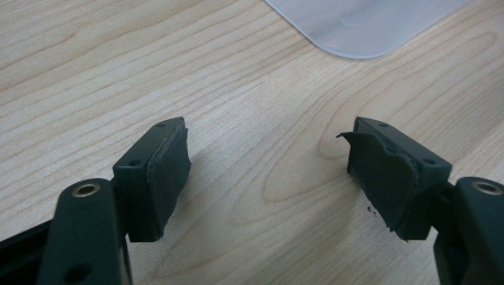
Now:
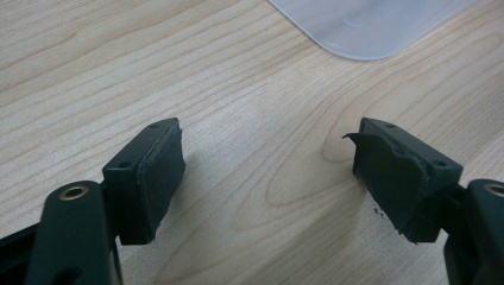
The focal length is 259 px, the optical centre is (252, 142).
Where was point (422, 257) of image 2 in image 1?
[416, 251]
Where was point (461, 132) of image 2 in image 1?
[455, 129]
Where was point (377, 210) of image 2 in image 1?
[370, 208]
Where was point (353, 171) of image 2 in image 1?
[348, 169]
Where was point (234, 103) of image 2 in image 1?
[231, 101]
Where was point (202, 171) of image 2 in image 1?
[200, 168]
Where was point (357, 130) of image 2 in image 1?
[351, 128]
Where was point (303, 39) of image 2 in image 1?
[299, 39]
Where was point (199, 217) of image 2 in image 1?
[196, 213]
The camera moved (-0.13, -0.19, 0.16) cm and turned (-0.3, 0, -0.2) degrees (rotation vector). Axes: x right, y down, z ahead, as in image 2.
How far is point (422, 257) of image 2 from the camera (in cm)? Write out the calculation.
In image 1: (416, 251)
Lens distortion: small
Corrected for the turn = (416, 251) rotated by (0.3, 0, 0.2) degrees = (415, 250)
Parallax in x = 415 - 422 = -7 px, too small to triangulate
Estimated depth: about 9.5 cm
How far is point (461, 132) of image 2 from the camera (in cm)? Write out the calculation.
In image 1: (455, 129)
Lens distortion: small
Corrected for the turn = (455, 129) rotated by (0.3, 0, 0.2) degrees = (455, 128)
Parallax in x = 455 - 461 = -6 px, too small to triangulate
Estimated depth: about 11.8 cm
